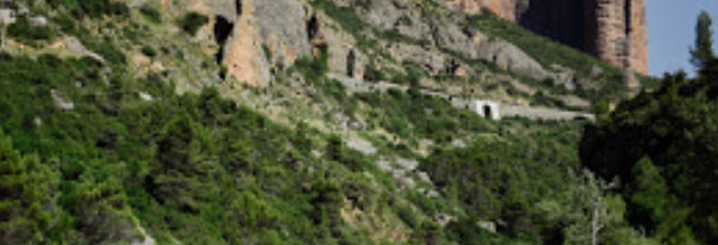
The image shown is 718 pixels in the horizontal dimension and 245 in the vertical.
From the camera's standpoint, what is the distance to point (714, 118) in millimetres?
36162

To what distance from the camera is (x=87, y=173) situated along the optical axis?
50411 mm

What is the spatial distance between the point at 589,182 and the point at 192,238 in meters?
27.8

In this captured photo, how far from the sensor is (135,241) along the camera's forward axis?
1820 inches

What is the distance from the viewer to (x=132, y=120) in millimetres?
63055

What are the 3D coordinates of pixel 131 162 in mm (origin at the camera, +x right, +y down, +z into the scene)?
(-18123, 3173, 56608)

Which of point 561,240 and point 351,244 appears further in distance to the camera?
point 351,244

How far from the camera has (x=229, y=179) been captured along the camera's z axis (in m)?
62.7

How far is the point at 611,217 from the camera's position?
132 feet

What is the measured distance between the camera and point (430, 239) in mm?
79849

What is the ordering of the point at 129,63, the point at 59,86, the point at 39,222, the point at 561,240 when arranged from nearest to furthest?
the point at 39,222 < the point at 561,240 < the point at 59,86 < the point at 129,63

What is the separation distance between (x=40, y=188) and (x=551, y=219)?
32207mm

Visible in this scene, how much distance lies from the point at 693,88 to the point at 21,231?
44549 mm

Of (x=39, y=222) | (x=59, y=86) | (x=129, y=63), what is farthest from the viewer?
(x=129, y=63)

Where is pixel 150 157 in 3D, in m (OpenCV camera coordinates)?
(-17.34, 2.92, 59.27)

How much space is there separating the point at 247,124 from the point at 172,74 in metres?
9.94

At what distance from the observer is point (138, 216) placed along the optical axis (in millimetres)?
50833

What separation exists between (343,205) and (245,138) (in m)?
12.2

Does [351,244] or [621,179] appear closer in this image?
[621,179]

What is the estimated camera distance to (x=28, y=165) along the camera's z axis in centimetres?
4387

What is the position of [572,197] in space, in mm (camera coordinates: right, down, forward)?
(12032, 4293, 41836)

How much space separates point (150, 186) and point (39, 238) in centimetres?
1547

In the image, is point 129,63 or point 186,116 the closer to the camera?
point 186,116
